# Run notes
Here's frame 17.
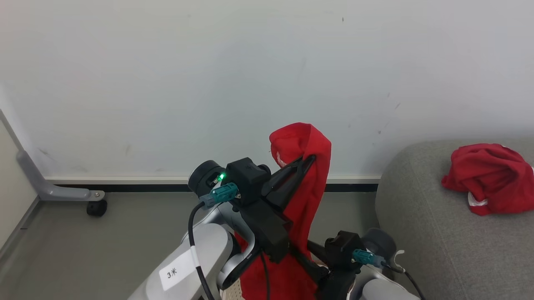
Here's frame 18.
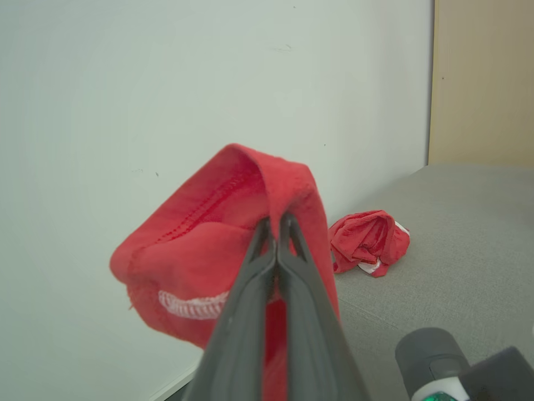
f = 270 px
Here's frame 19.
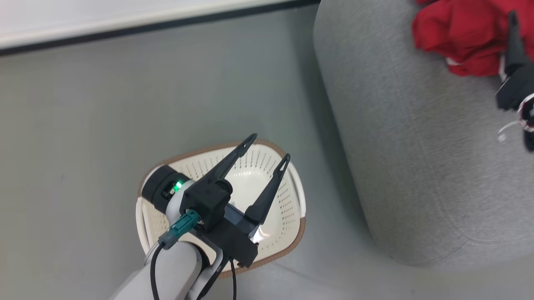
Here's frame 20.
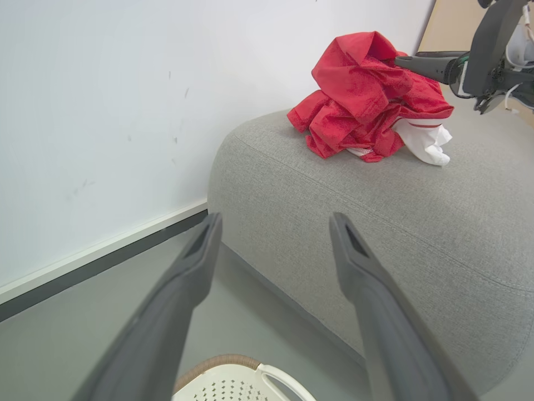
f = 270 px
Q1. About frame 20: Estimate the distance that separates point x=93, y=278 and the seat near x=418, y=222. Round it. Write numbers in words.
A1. Sixty-one centimetres

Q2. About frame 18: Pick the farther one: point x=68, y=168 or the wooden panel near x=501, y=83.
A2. The wooden panel near x=501, y=83

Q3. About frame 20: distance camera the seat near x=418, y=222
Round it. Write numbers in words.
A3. Thirty-three centimetres

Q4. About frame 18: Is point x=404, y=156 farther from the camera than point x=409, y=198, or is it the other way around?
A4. Point x=404, y=156

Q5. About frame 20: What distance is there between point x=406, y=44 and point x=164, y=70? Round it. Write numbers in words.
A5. One hundred twenty-two centimetres

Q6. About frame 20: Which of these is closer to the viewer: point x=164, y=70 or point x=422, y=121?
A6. Point x=422, y=121

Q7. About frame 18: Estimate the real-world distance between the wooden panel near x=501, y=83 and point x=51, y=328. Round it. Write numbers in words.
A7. One hundred seventy-seven centimetres

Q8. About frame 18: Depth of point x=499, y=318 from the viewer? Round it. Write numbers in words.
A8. Forty centimetres

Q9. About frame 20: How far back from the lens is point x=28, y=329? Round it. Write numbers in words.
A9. Forty-four centimetres

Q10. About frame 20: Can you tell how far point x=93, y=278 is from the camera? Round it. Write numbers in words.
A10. Fifty-five centimetres

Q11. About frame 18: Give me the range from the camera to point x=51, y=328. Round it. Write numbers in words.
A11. Forty-nine centimetres

